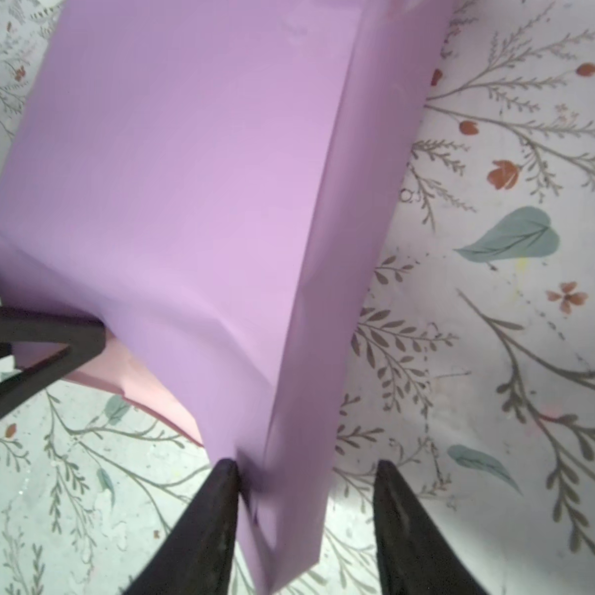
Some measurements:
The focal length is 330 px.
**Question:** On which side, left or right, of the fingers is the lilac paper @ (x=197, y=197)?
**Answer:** Left.

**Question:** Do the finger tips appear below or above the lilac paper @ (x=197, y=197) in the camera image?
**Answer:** Below.

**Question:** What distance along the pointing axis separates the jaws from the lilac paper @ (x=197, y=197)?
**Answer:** Approx. 34 mm.

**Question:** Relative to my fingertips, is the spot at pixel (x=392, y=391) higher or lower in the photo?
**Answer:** Higher.

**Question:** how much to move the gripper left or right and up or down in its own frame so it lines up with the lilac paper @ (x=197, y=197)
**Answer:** 32 mm left / 68 mm up.

